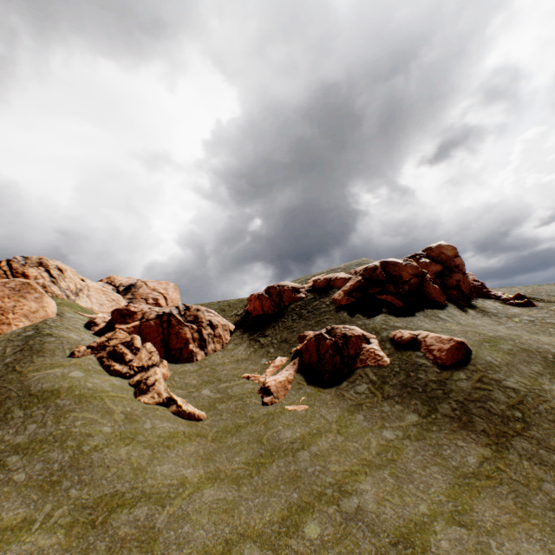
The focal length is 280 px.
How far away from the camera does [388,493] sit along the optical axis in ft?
37.5

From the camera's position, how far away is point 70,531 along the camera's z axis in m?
9.59

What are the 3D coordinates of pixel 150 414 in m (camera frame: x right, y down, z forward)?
(-7.30, 7.90, 15.95)

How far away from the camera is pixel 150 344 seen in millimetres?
22922

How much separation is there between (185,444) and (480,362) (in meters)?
18.3

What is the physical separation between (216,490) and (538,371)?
1951 centimetres

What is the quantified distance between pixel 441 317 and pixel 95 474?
27.2 metres

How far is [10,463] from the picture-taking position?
37.3 feet

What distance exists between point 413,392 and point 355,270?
55.2ft

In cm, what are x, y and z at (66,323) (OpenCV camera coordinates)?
(-2044, 449, 2686)

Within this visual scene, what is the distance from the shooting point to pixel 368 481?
12.1 meters

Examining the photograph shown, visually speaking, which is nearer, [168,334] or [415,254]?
[168,334]

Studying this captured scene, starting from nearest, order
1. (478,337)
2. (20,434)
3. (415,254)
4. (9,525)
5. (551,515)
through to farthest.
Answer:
(9,525) < (551,515) < (20,434) < (478,337) < (415,254)

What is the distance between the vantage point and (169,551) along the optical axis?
9.41 meters

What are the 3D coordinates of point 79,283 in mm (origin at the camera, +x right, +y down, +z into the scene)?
(-35882, 1021, 50250)

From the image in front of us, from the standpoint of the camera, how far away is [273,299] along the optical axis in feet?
113

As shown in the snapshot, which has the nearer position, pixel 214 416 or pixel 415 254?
pixel 214 416

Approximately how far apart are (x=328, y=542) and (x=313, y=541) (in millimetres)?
517

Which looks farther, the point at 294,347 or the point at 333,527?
the point at 294,347

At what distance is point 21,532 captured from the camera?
9289 mm

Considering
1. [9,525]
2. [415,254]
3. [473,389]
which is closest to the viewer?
[9,525]

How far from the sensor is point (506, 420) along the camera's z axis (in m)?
14.2

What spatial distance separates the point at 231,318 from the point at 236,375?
15452 millimetres
